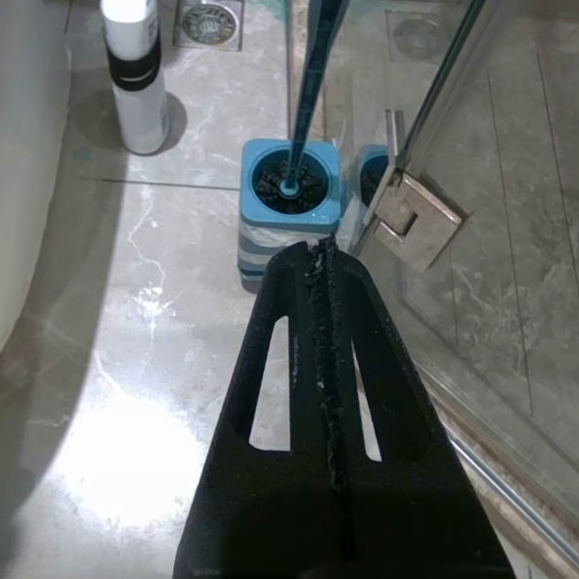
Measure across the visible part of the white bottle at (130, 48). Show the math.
Actual size ≈ 5.9 cm
Opposite edges: (107, 51), (161, 45)
Size in the image = √((161 − 107)² + (51 − 45)²) = 54 px
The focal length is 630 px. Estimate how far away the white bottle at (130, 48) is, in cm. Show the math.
Depth = focal length × actual size ÷ size in the image = 630 × 5.9 ÷ 54 = 68.8 cm
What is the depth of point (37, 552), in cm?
65.2
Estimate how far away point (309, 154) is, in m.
0.645
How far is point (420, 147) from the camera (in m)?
0.426
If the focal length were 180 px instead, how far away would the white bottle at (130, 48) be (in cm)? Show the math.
Depth = focal length × actual size ÷ size in the image = 180 × 5.9 ÷ 54 = 19.7 cm
